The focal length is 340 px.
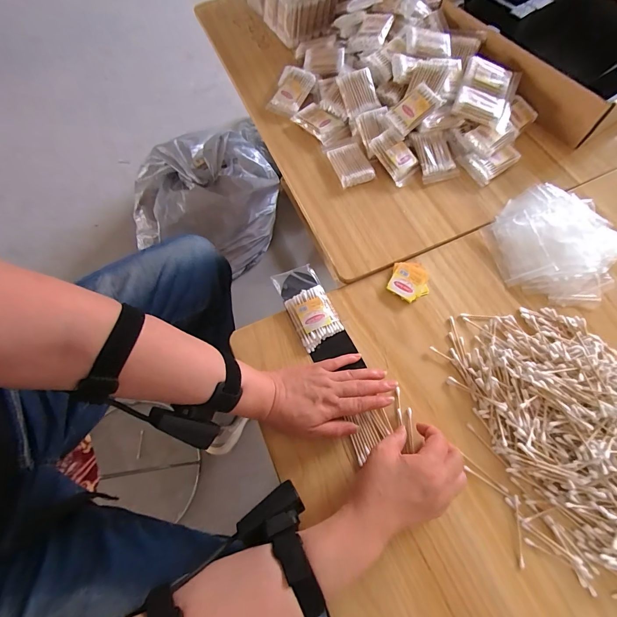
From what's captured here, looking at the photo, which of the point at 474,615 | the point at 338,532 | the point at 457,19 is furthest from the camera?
the point at 457,19

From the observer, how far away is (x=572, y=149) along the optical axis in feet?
1.943

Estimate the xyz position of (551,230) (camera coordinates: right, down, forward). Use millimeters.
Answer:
(353, -114, 499)

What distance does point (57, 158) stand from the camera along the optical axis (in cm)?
138.5

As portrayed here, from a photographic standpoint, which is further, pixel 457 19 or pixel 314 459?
pixel 457 19

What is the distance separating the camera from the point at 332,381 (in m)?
0.424

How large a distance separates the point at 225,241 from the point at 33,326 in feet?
2.750

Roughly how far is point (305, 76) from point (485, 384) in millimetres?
600

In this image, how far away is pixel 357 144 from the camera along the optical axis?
58.9 centimetres

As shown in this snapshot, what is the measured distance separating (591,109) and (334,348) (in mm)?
543

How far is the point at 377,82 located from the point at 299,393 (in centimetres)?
55.9

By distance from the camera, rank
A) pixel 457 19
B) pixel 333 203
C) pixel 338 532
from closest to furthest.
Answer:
pixel 338 532 → pixel 333 203 → pixel 457 19

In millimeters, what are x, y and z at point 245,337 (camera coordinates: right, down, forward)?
(-90, 41, 486)

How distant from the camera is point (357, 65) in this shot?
0.622 m

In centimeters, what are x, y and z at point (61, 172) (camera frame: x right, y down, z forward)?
(-97.6, -53.5, 135.1)

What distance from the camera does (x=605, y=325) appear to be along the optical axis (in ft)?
1.576

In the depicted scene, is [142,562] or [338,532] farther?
[142,562]

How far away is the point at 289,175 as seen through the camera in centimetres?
59.8

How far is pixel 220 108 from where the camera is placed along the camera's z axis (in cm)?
150.3

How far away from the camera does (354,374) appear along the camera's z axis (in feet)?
1.451

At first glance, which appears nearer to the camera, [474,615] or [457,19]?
[474,615]

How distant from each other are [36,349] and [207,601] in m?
0.252

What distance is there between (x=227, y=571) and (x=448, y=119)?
683mm
